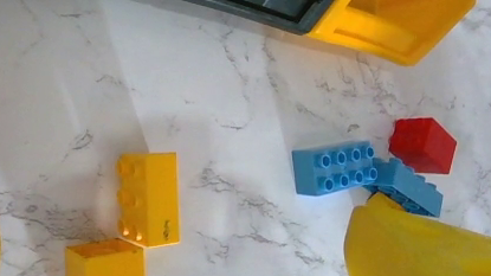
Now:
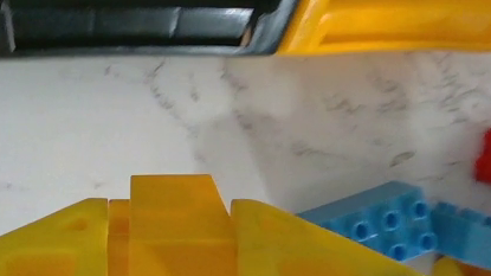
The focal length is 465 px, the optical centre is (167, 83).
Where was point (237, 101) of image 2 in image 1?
[269, 67]
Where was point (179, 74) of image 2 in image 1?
[239, 40]
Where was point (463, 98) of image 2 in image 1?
[384, 98]
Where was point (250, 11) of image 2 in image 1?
[305, 0]
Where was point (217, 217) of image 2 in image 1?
on the gripper
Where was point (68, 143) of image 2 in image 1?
[172, 69]
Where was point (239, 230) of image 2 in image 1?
on the gripper
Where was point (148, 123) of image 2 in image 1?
[219, 68]
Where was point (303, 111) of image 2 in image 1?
[303, 84]
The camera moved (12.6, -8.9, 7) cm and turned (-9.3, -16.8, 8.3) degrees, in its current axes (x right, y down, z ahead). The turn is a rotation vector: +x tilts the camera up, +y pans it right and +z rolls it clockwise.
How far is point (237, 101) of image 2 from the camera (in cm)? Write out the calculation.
Match in image 1: (269, 67)
Lens distortion: small
Corrected for the turn = (269, 67) rotated by (9.3, 16.8, -8.3) degrees = (421, -44)
Shift in x = 421 − 237 = 184 px
Pixels from centre = 421 − 167 = 254 px
Depth = (focal length × move right − pixels from centre × move ahead) ÷ shift = (465 × 12.6 − 254 × 7) ÷ 184 = (5859 − 1778) ÷ 184 = 4081 ÷ 184 = 22.2 cm
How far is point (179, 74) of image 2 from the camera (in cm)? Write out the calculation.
Match in image 1: (239, 40)
Lens distortion: small
Corrected for the turn = (239, 40) rotated by (9.3, 16.8, -8.3) degrees = (380, -68)
Shift in x = 380 − 179 = 201 px
Pixels from centre = 380 − 167 = 213 px
Depth = (focal length × move right − pixels from centre × move ahead) ÷ shift = (465 × 12.6 − 213 × 7) ÷ 201 = (5859 − 1491) ÷ 201 = 4368 ÷ 201 = 21.7 cm
